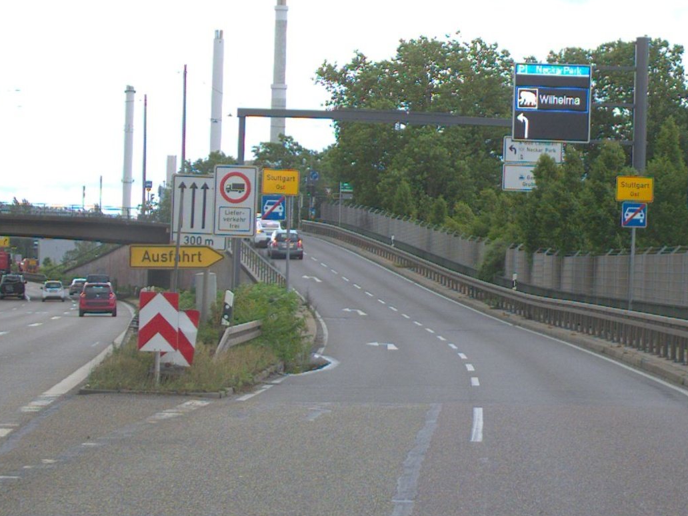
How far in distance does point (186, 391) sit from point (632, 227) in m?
38.6

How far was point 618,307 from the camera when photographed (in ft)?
209

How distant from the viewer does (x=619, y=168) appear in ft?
219

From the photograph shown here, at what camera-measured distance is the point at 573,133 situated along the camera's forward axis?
70.4 m

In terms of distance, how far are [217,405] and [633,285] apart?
1454 inches

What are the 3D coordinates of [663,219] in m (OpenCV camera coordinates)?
(7.84, -0.95, 55.81)

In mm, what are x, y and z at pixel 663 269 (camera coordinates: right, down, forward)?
(7931, 268, 56612)

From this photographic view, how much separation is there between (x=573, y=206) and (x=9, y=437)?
5372cm

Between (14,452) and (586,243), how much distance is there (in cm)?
5547

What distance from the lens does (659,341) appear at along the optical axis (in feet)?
165

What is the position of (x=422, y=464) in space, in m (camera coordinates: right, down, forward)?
(0.65, 1.70, 18.93)

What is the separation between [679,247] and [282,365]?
78.3ft

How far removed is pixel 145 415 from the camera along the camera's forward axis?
25.1m

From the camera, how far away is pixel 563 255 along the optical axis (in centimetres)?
7925

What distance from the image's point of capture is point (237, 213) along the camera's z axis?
48320mm

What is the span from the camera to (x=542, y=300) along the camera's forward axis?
252ft

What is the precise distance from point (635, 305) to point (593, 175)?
15.2 meters

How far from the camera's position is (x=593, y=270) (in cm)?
7163
